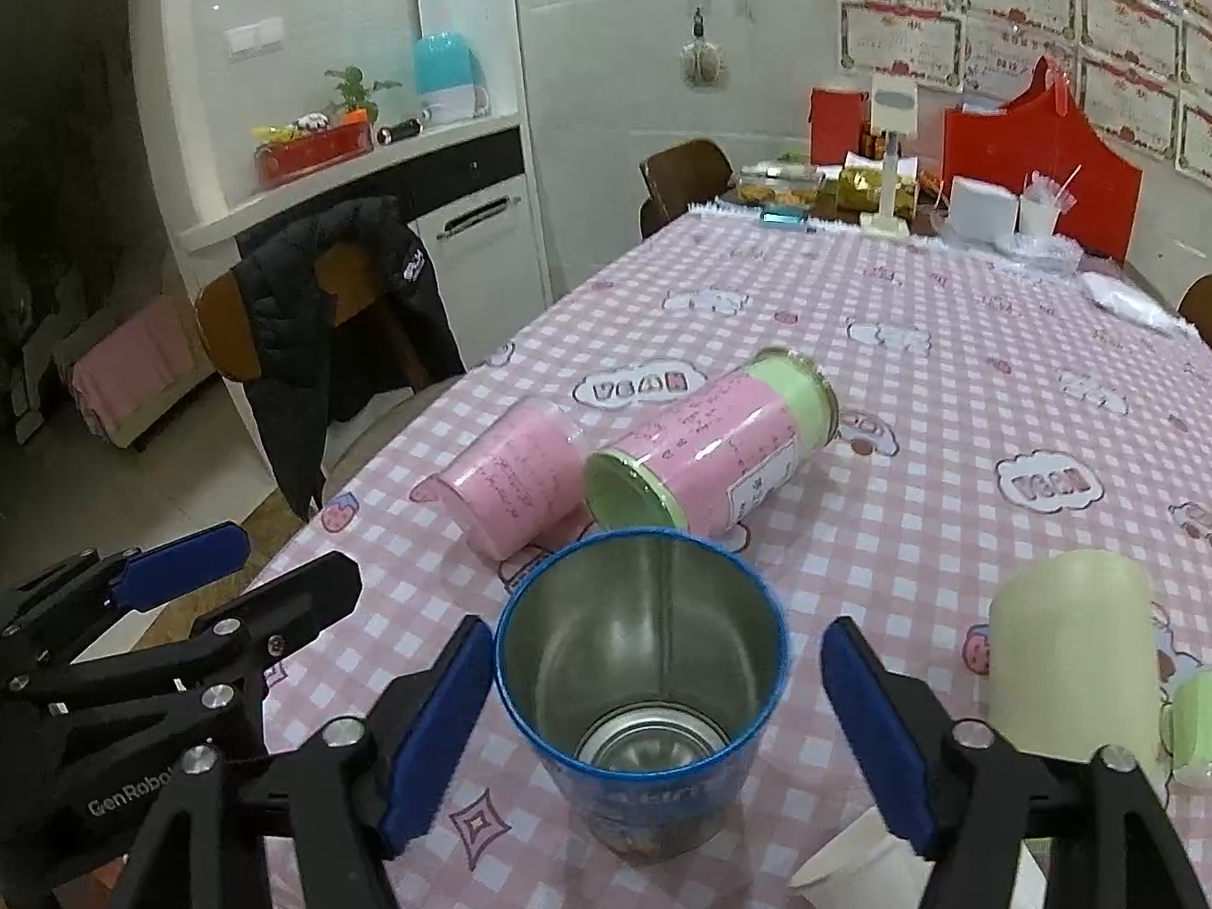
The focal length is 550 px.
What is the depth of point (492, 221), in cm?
129.9
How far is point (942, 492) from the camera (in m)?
0.302
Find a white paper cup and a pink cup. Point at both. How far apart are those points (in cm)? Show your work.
White paper cup: pixel (867, 877), depth ≈ 11.0 cm
Pink cup: pixel (516, 483), depth ≈ 25.8 cm
Difference in the image plane ≈ 16.1 cm
Depth difference = 25.8 - 11.0 = 14.8 cm
Distance = sqrt(difference in the image plane^2 + depth difference^2) = sqrt(16.1^2 + 14.8^2) = 21.9 cm
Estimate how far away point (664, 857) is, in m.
0.163
